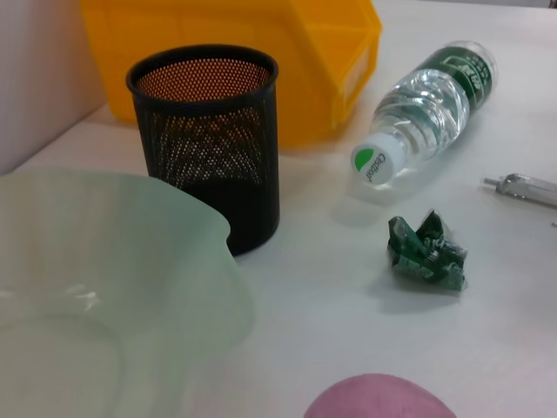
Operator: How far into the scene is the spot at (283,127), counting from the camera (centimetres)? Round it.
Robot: Somewhere near 41 centimetres.
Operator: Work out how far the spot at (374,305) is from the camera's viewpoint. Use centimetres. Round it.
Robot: Approximately 29 centimetres.
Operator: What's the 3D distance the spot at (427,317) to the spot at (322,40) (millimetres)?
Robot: Around 289 millimetres, point to point.
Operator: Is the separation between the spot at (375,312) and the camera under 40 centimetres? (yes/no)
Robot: yes
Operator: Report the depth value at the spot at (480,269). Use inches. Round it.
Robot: Somewhere near 12 inches.
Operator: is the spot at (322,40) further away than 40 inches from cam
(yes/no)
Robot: no
